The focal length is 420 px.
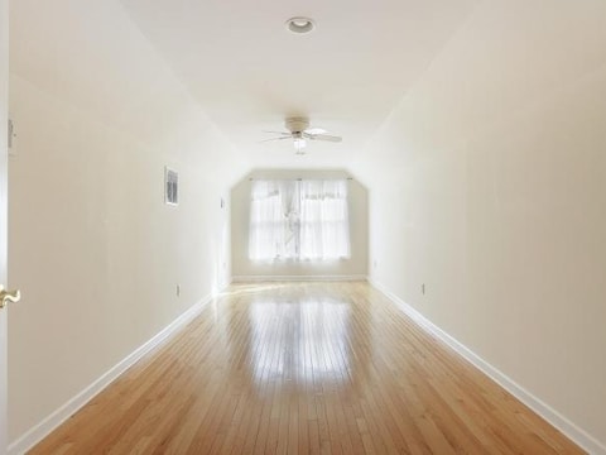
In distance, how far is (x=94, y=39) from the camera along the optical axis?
235 cm

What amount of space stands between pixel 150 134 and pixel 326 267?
5.62 meters

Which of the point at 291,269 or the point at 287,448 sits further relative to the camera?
the point at 291,269

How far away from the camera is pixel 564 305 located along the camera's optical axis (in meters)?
2.16

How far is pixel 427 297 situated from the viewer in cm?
455

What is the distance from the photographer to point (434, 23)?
2.64m

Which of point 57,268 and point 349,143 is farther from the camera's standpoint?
point 349,143

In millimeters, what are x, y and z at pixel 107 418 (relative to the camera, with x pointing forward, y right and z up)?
(2431, -1115, -1095)

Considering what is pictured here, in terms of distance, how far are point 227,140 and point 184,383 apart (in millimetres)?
3766

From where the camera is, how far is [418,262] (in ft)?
16.2

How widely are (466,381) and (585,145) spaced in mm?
1770

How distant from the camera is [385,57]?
319 cm

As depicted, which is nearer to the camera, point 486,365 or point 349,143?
point 486,365

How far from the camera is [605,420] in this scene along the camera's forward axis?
1.88 m

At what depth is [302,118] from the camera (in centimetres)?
477

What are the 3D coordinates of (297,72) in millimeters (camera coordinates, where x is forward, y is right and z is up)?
(3496, -45, 1286)

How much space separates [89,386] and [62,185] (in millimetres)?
1280

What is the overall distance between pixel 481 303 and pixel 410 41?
1.99 m

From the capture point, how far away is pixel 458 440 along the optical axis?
2.14 metres

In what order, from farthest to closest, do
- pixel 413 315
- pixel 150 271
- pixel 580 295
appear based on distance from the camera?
1. pixel 413 315
2. pixel 150 271
3. pixel 580 295

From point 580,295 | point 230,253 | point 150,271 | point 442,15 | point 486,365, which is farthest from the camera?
point 230,253

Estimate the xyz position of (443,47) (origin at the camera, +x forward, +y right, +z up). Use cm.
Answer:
(298, 100, 128)

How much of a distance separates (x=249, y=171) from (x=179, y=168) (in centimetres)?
380
